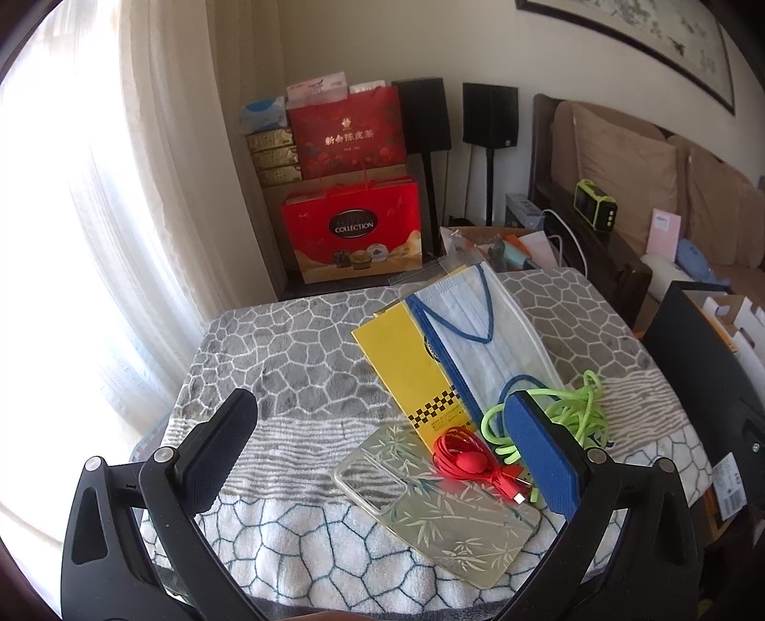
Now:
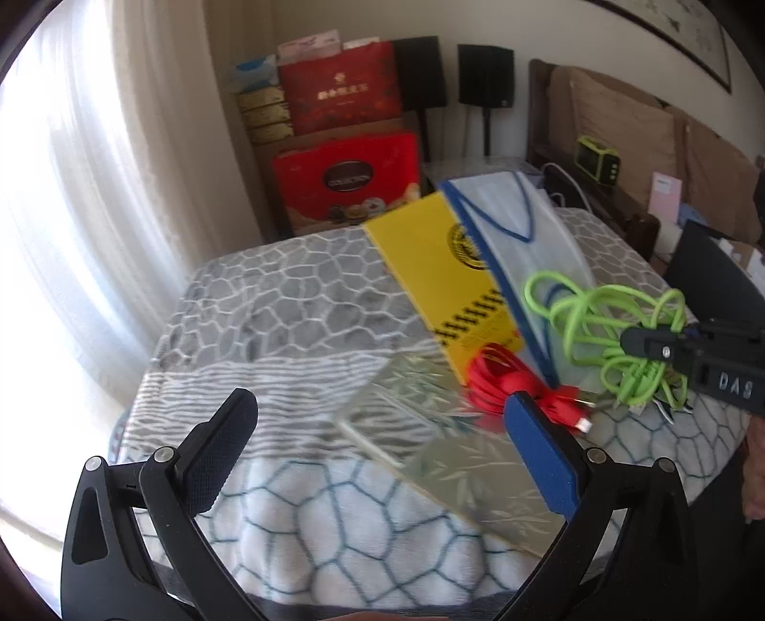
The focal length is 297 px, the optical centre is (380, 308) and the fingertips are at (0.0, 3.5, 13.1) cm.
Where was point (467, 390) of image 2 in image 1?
[433, 460]
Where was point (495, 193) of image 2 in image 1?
[457, 297]
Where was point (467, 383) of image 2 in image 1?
[433, 455]
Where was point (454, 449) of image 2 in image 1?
[419, 503]
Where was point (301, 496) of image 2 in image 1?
[304, 529]
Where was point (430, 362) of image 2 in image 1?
[408, 432]
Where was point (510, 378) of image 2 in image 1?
[463, 457]
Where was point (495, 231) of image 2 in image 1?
[454, 337]
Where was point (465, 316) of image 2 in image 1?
[434, 404]
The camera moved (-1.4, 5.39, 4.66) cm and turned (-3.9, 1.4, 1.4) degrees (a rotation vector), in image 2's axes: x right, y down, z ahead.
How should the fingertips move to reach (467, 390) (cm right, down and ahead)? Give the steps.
In image 1: (433, 460)
Lens distortion: too large to triangulate
Depth ≈ 17.6 cm
Right of the camera ≈ 5.5 cm
Down from the camera ≈ 5.2 cm
From the fingertips = (right, down, depth) − fingertips = (5.5, 5.2, 17.6) − (0.0, 3.5, 13.1) = (5.5, 1.7, 4.5) cm
Between the fingers? no
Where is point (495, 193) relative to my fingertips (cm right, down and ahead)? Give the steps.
In image 1: (457, 297)
Lens distortion: too large to triangulate
Depth ≈ 21.0 cm
Right of the camera ≈ 9.1 cm
Down from the camera ≈ -9.1 cm
From the fingertips = (right, down, depth) − fingertips = (9.1, -9.1, 21.0) − (0.0, 3.5, 13.1) = (9.1, -12.6, 7.9) cm
Between the fingers? no
